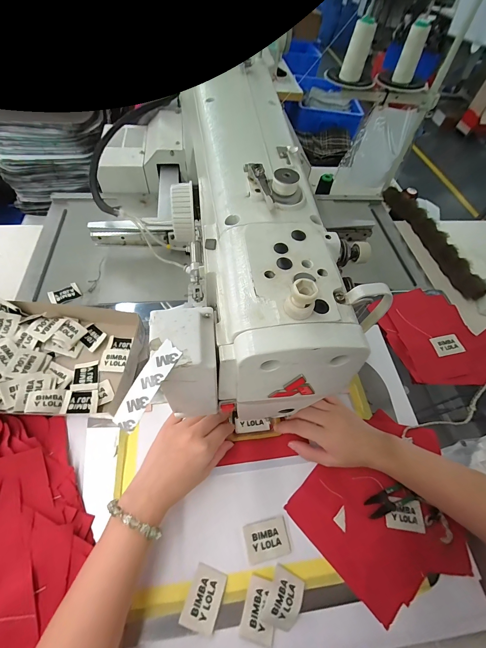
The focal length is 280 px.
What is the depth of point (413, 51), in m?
0.624
